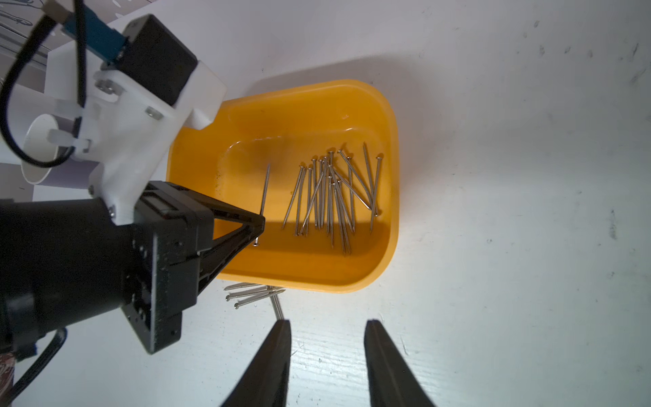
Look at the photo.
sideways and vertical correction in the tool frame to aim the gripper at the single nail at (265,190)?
It's 7.6 cm to the left and 2.6 cm down.

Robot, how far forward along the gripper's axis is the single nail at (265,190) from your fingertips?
The single nail at (265,190) is 19.2 cm ahead.

